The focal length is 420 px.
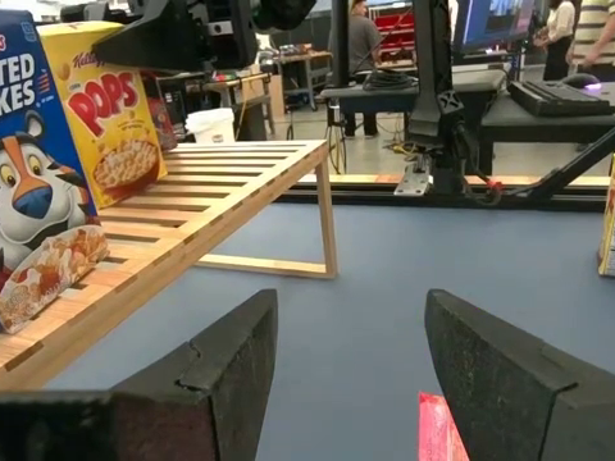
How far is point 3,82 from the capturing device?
0.544 feet

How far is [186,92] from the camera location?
4557mm

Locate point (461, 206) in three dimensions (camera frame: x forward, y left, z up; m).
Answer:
(0.670, -0.251, 0.039)

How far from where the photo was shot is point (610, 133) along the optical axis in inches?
22.03

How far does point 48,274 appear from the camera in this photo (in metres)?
0.184

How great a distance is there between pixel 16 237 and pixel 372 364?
0.289 meters

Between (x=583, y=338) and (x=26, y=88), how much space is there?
44.3 centimetres

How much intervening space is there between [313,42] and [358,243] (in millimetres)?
5399

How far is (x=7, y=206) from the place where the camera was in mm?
166

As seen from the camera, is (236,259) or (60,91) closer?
(60,91)

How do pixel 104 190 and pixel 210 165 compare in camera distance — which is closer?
pixel 104 190

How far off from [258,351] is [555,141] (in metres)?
1.053

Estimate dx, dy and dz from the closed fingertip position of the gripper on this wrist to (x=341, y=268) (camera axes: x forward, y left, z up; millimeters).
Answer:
(425, -32, -29)

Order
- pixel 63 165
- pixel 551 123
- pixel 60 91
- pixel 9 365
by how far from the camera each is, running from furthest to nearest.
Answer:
pixel 551 123 > pixel 60 91 > pixel 63 165 > pixel 9 365

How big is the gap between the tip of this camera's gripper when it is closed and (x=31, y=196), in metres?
0.150

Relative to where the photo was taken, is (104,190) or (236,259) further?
(236,259)

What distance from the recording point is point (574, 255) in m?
0.496

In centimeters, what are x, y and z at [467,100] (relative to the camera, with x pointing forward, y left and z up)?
(99.7, -38.7, 31.5)

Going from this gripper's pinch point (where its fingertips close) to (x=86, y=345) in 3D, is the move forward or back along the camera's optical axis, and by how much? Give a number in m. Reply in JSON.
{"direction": "forward", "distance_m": 0.073}

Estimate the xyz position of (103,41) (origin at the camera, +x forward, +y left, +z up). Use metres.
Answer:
(0.292, 0.143, 0.132)

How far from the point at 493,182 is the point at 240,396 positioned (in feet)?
2.359

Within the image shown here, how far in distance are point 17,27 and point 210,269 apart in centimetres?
42.1

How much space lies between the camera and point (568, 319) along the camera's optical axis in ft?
1.287

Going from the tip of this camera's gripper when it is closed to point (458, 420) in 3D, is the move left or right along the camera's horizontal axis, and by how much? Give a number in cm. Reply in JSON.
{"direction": "right", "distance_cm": 2.0}

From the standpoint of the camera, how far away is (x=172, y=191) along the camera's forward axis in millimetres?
331

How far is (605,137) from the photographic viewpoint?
22.24 inches

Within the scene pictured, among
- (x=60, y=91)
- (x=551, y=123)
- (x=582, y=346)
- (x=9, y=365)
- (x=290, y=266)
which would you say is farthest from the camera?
(x=551, y=123)
